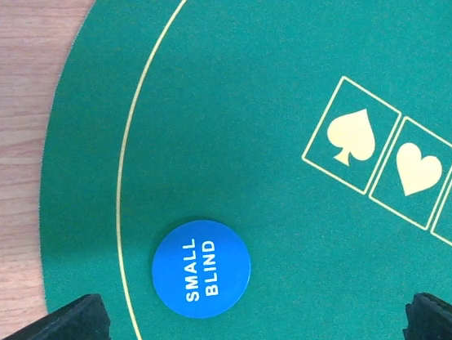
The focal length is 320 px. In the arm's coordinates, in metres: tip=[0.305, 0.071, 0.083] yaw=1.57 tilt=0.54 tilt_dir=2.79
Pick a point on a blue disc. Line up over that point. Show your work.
Blue disc: at (201, 259)
Going straight down, the gripper lands at: (228, 275)
Offset right in the picture ≈ -0.014 m
Offset up in the picture ≈ 0.009 m
Picture right, in the arm's axes = (cos(yaw), sin(yaw)) = (cos(1.57), sin(1.57)) = (0.001, 1.000)
Picture up, in the arm's axes = (-sin(yaw), cos(yaw)) = (-1.000, 0.001)
Move = offset right · picture right + offset up · picture up = -0.014 · (0.001, 1.000) + 0.009 · (-1.000, 0.001) = (-0.009, -0.014) m
Goal = tip + move = (0.305, 0.071) + (-0.009, -0.014) = (0.296, 0.057) m
Length of the move = √((-0.009)² + (-0.014)²) = 0.017 m
Lined up already (within 0.02 m)? 0.017 < 0.02, so yes
